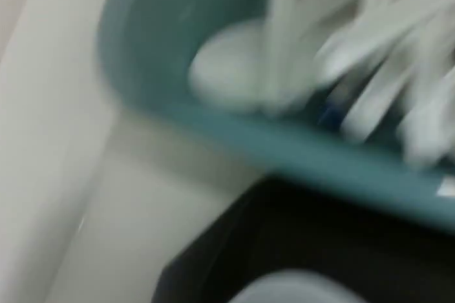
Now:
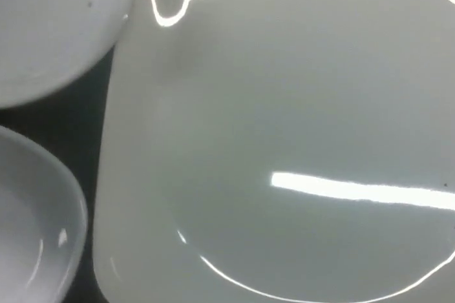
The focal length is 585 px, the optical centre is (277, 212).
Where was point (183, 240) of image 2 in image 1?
out of view
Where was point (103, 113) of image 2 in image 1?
out of view
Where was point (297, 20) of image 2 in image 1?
out of view
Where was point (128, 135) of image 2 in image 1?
out of view
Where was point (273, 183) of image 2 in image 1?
out of view
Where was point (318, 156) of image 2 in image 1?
out of view
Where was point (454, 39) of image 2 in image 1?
out of view
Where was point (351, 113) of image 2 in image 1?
out of view
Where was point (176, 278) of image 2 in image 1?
out of view
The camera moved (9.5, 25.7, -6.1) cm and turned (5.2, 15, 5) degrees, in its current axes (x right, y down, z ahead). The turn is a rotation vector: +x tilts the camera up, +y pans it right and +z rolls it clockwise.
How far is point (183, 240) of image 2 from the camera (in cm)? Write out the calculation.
Same point in image 1: out of view, so can't triangulate
Estimated depth ~ 32.3 cm
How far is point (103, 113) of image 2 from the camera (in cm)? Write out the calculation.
Same point in image 1: out of view, so can't triangulate
Estimated depth ~ 34.1 cm
